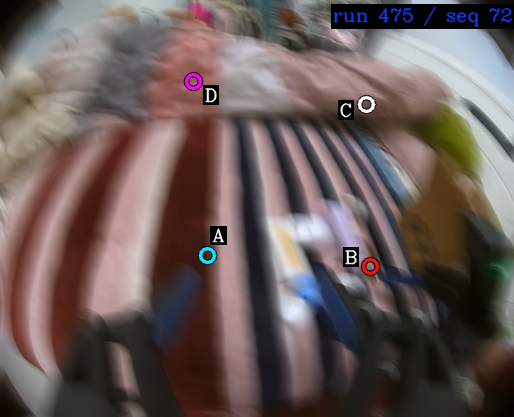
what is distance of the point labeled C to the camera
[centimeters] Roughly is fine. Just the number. 42
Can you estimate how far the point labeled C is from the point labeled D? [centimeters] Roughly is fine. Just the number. 45
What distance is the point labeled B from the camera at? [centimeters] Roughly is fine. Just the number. 23
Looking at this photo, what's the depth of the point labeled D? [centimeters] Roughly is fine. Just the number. 33
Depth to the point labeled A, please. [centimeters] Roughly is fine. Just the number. 21
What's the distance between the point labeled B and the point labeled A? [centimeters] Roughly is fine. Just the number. 21
